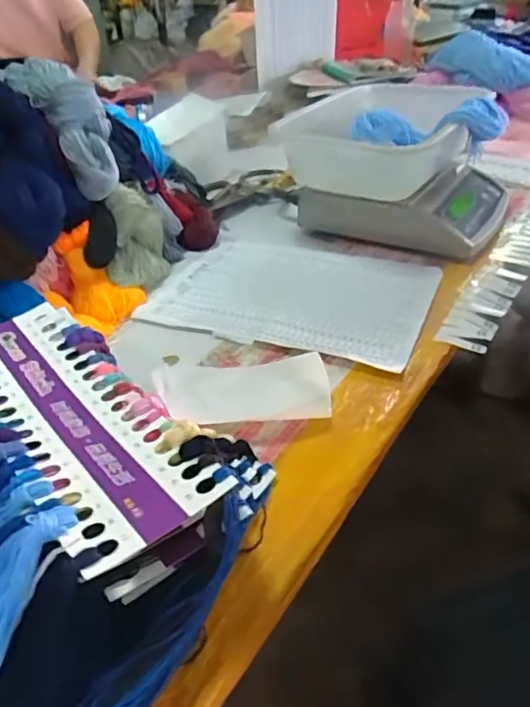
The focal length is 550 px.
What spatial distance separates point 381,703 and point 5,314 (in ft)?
2.37

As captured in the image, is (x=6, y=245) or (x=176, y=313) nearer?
(x=6, y=245)

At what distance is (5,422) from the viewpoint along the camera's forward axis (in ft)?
1.09

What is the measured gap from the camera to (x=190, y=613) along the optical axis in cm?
27.9

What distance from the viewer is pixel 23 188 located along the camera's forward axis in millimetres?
529

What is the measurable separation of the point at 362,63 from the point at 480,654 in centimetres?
112.6

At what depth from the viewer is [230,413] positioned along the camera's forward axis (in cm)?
43.9

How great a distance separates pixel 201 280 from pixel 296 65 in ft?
3.03

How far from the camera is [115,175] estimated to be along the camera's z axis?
591 mm

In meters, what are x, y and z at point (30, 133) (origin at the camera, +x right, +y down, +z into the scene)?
(-0.236, -0.222, 0.558)

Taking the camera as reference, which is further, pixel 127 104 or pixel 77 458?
pixel 127 104

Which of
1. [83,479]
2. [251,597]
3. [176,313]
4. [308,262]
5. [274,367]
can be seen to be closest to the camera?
[83,479]

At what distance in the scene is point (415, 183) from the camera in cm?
68.2

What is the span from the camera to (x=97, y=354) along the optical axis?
0.38 metres

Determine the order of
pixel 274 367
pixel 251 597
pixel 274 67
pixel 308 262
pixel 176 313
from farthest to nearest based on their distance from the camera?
1. pixel 274 67
2. pixel 308 262
3. pixel 176 313
4. pixel 274 367
5. pixel 251 597

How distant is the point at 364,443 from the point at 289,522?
0.09m

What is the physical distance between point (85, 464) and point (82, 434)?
0.091 feet

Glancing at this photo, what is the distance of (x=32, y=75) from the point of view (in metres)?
0.61

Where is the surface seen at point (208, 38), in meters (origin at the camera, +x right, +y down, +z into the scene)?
(-0.186, -1.045, 1.841)

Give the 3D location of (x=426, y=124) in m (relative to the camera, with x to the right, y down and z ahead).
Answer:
(0.239, -0.337, 0.818)

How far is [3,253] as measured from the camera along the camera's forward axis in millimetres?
498

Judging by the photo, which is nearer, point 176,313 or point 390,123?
point 176,313

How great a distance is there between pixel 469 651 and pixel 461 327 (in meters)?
0.29
